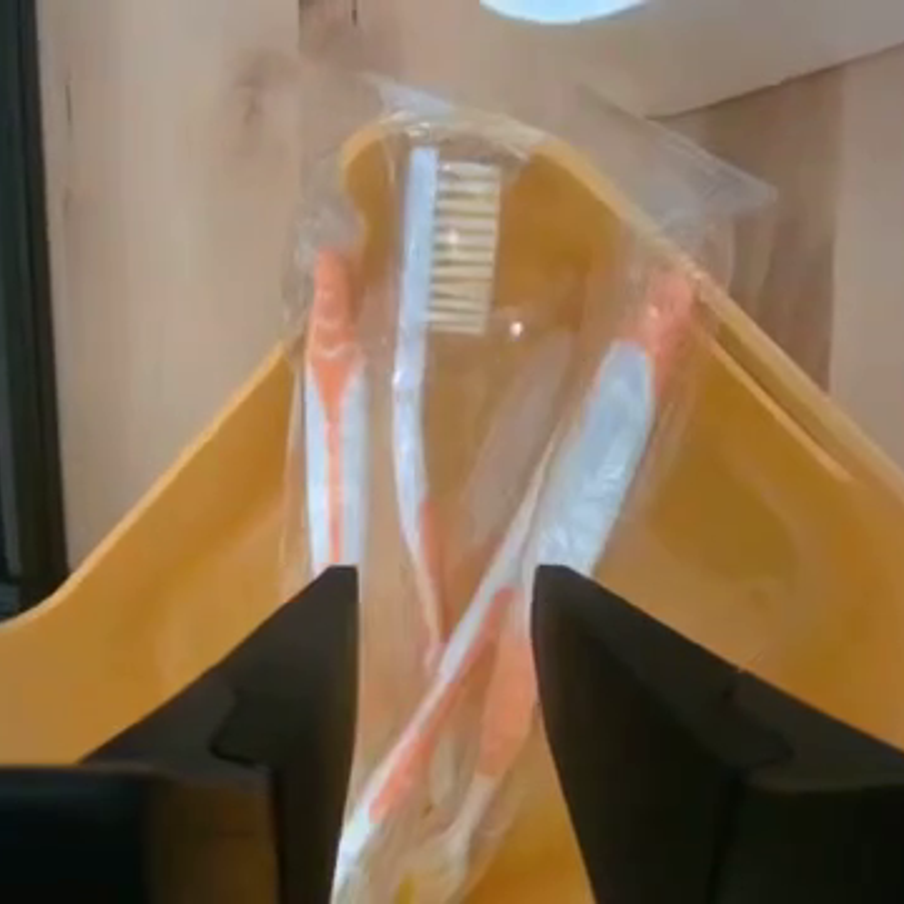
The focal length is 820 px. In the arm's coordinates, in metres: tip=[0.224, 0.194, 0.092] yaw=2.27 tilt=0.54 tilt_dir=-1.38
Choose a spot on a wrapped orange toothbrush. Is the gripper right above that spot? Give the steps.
Wrapped orange toothbrush: pixel (413, 453)
Going straight down, the gripper lands at: (617, 503)
Offset right in the picture ≈ -0.019 m
Offset up in the picture ≈ 0.017 m
Picture right, in the arm's axes = (cos(yaw), sin(yaw)) = (cos(2.27), sin(2.27)) = (-0.644, 0.765)
Picture up, in the arm's axes = (-sin(yaw), cos(yaw)) = (-0.765, -0.644)
Move = offset right * picture right + offset up * picture up = -0.019 * (-0.644, 0.765) + 0.017 * (-0.765, -0.644) = (-0.001, -0.025) m
New position = tip + move = (0.224, 0.194) + (-0.001, -0.025) = (0.223, 0.169) m
Length of the move = sqrt((-0.001)^2 + (-0.025)^2) = 0.025 m
Lined up (within 0.02 m)? 0.025 >= 0.02, so no
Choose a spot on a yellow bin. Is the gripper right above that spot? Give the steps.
Yellow bin: pixel (79, 626)
Going straight down, the gripper lands at: (617, 503)
Offset right in the picture ≈ -0.120 m
Offset up in the picture ≈ -0.032 m
Picture right, in the arm's axes = (cos(yaw), sin(yaw)) = (cos(2.27), sin(2.27)) = (-0.644, 0.765)
Picture up, in the arm's axes = (-sin(yaw), cos(yaw)) = (-0.765, -0.644)
Move = offset right * picture right + offset up * picture up = -0.120 * (-0.644, 0.765) + (-0.032) * (-0.765, -0.644) = (0.102, -0.071) m
New position = tip + move = (0.224, 0.194) + (0.102, -0.071) = (0.326, 0.123) m
Length of the move = sqrt(0.102^2 + (-0.071)^2) = 0.124 m
Lined up (within 0.02 m)? 0.124 >= 0.02, so no
